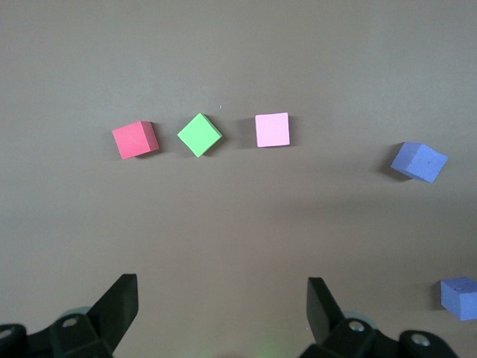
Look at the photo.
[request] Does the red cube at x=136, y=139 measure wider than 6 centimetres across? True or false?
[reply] True
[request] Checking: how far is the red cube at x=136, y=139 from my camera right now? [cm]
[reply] It's 55.8 centimetres away.
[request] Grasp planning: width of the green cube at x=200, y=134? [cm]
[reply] Looks like 6.6 centimetres.
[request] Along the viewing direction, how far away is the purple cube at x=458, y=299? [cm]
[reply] The purple cube at x=458, y=299 sits about 59.8 centimetres away.
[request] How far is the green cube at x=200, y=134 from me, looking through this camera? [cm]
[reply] Approximately 55.7 centimetres.
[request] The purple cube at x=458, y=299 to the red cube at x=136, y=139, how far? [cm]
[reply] 73.6 centimetres
